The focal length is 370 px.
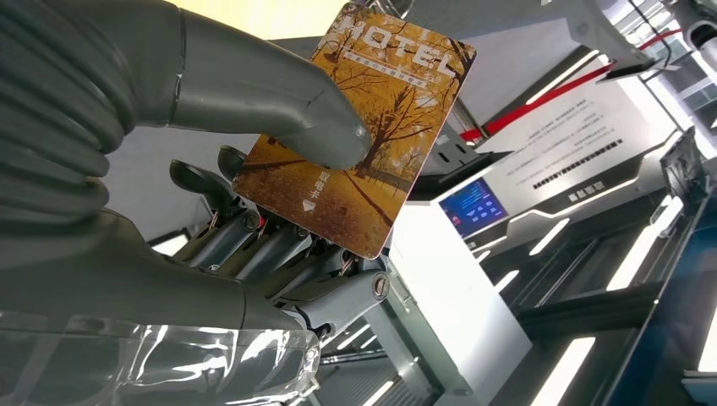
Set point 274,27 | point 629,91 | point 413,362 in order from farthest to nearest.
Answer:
point 629,91
point 413,362
point 274,27

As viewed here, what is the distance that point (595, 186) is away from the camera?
5.91 m

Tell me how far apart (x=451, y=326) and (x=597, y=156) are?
4447 millimetres

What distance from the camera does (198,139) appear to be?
210.0 centimetres

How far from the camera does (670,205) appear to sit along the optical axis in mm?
3685

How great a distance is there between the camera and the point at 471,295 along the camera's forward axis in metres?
3.36

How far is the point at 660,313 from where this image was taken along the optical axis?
2614 millimetres

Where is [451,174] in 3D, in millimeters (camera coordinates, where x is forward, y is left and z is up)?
(1236, -318, 112)

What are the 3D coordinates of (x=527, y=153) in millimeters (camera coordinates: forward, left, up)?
(6335, -2969, 949)

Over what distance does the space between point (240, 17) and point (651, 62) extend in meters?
3.16

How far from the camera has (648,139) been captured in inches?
214.85

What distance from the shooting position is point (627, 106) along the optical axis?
5.50 meters

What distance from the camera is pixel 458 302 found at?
329.0 cm

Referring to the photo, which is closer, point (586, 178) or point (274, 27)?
point (274, 27)

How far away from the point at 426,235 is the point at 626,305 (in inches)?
71.57

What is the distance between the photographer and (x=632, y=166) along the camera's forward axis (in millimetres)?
5600

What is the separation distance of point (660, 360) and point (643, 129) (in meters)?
4.48

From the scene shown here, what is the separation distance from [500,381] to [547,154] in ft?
14.29

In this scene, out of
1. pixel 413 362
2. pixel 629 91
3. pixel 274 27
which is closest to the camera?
pixel 274 27

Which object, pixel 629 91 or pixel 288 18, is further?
pixel 629 91

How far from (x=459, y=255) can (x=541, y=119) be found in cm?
391.9

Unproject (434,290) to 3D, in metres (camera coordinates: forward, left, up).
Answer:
(3.249, -0.686, -0.739)
